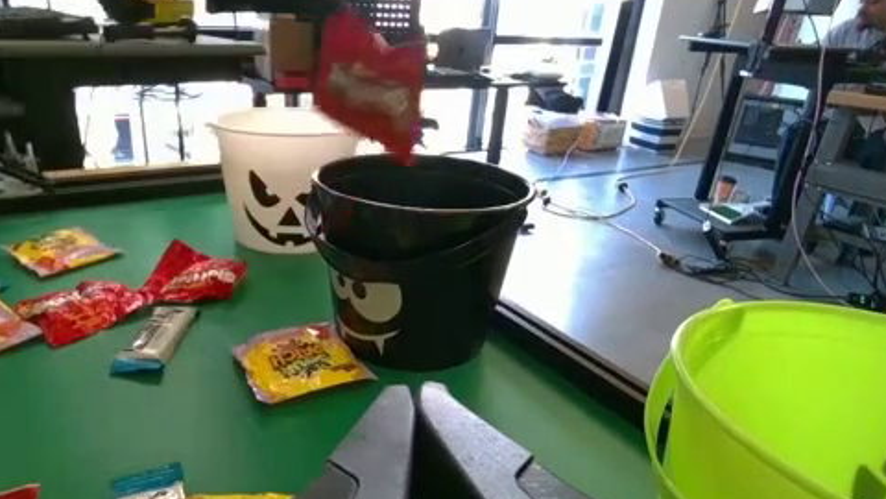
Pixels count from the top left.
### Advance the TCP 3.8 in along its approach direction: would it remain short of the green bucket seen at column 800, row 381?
yes

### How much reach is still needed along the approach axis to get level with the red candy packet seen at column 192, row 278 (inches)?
14.6 in forward.

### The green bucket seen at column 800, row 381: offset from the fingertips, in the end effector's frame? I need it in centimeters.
Move the gripper 17.7 cm to the right, 6.3 cm down and 13.4 cm forward.

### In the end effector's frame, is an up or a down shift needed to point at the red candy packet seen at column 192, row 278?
Move the gripper down.

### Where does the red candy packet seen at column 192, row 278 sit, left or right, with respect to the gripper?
Left for the red candy packet seen at column 192, row 278.

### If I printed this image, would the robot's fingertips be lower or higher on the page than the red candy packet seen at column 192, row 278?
In the image, the robot's fingertips appear lower than the red candy packet seen at column 192, row 278.

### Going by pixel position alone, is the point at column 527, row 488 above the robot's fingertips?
No.

